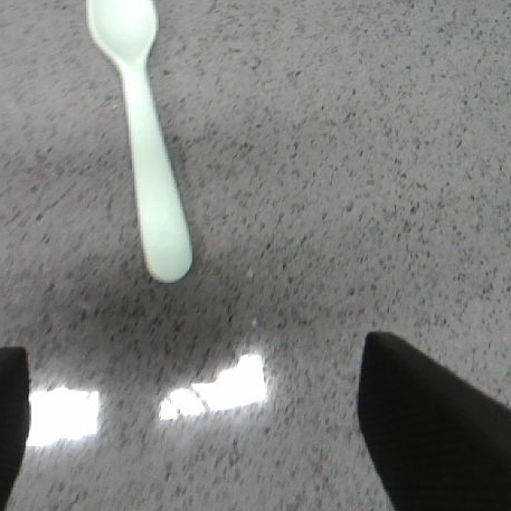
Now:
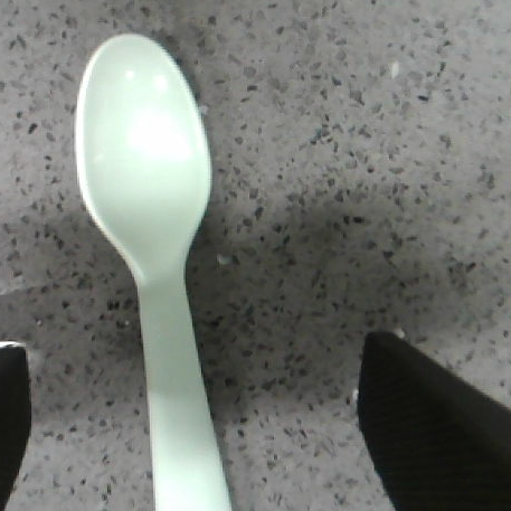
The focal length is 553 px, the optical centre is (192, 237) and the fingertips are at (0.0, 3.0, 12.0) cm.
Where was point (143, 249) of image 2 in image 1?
[124, 54]
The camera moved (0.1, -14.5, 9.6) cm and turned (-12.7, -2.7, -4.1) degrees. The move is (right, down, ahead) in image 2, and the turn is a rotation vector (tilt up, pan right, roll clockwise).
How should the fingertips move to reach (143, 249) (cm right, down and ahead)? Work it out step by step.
In image 1: (124, 54)
Lens distortion: small
Without the rotation = (124, 54) rotated by (12.7, 2.7, 4.1) degrees = (164, -98)
Disparity in y = -98 - 249 = -347 px
Pixels from centre = -98 - 237 = -335 px
Depth = (focal length × move down - pixels from centre × move ahead) / disparity = (553 × (-14.5) - (-335) × 9.6) / (-347) = (-8018.5 - (-3216)) / (-347) = -4802.5 / (-347) = 13.8 cm
Right of the camera = (x - centre x) × depth / focal length = (143 - 192) × 13.8 / 553 = -1.2 cm
Down from the camera = (y - centre y) × depth / focal length = (249 - 237) × 13.8 / 553 = 0.3 cm
Offset = (right, down, depth) - fingertips = (-1.2, 0.3, 13.8) - (0.0, 3.0, 12.0) = (-1.2, -2.7, 1.8) cm
Between the fingers? no
